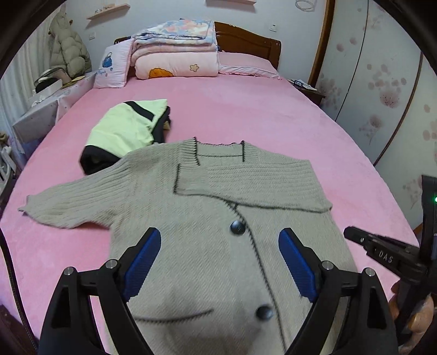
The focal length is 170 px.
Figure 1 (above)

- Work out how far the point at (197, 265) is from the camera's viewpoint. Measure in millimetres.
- 268mm.
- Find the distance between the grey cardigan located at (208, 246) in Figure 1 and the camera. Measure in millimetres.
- 296mm.
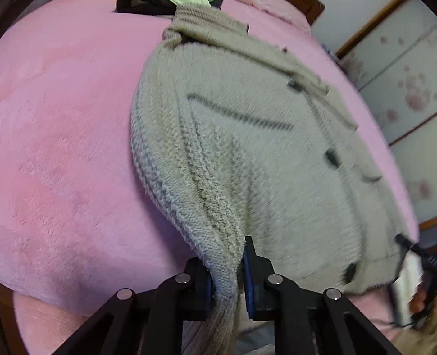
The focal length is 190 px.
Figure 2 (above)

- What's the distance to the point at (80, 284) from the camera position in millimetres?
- 92mm.
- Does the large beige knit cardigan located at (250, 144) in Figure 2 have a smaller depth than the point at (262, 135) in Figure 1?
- Yep.
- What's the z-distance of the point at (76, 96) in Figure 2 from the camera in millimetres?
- 136mm.
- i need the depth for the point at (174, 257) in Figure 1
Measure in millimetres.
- 275mm.
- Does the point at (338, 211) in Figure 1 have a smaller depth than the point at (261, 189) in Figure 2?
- Nope.
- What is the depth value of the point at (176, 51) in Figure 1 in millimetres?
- 889mm.
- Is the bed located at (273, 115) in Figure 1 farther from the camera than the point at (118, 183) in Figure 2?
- Yep.
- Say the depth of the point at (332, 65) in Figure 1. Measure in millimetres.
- 1252mm.
